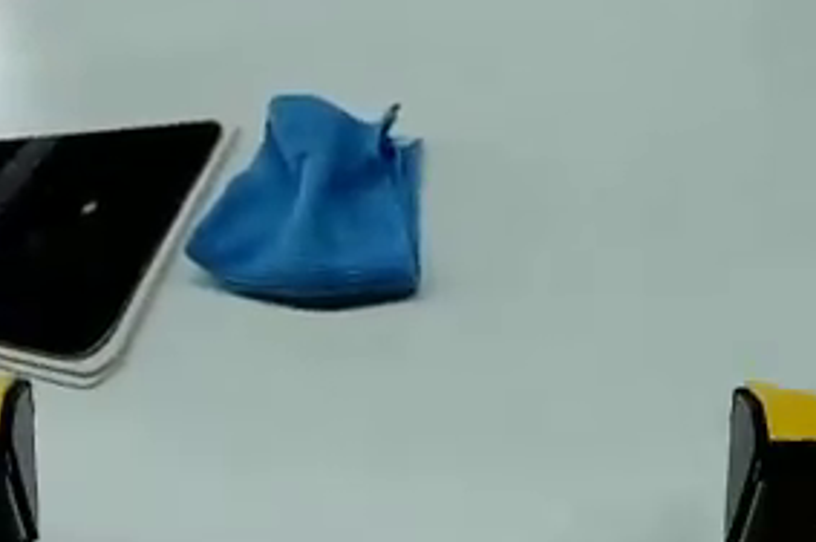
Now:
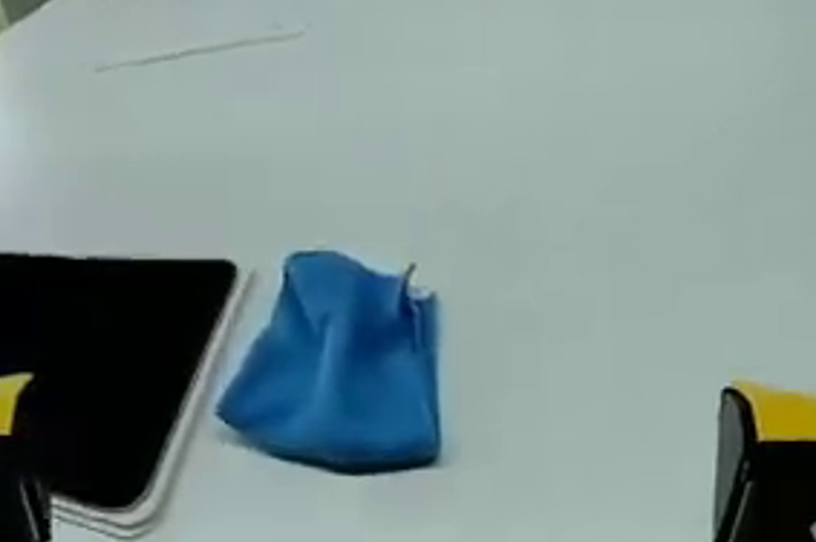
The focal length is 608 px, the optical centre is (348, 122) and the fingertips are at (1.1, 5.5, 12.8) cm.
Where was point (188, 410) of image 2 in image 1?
[159, 258]
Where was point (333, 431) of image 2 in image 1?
[304, 264]
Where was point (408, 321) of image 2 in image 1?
[388, 161]
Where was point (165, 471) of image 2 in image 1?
[130, 315]
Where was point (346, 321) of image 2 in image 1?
[324, 161]
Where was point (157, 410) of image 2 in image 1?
[128, 264]
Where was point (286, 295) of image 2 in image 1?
[267, 143]
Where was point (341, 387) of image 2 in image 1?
[315, 222]
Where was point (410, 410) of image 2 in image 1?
[387, 242]
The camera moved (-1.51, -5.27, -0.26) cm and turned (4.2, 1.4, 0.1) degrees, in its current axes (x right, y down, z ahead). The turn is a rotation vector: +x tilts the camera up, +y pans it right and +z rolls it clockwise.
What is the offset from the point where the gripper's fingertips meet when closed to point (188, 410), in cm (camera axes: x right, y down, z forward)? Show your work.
In image 1: (159, 258)
Lens distortion: too large to triangulate
Depth by eye ≈ 24.3 cm
Right of the camera ≈ -7.1 cm
Down from the camera ≈ 12.9 cm
Offset = (right, down, depth) − fingertips = (-7.1, 12.9, 24.3) − (1.1, 5.5, 12.8) = (-8.2, 7.4, 11.5) cm
Between the fingers? no
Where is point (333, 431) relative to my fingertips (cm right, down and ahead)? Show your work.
In image 1: (304, 264)
Lens distortion: too large to triangulate
Depth by eye ≈ 21.2 cm
Right of the camera ≈ -0.6 cm
Down from the camera ≈ 11.9 cm
Offset = (right, down, depth) − fingertips = (-0.6, 11.9, 21.2) − (1.1, 5.5, 12.8) = (-1.7, 6.4, 8.4) cm
Between the fingers? no
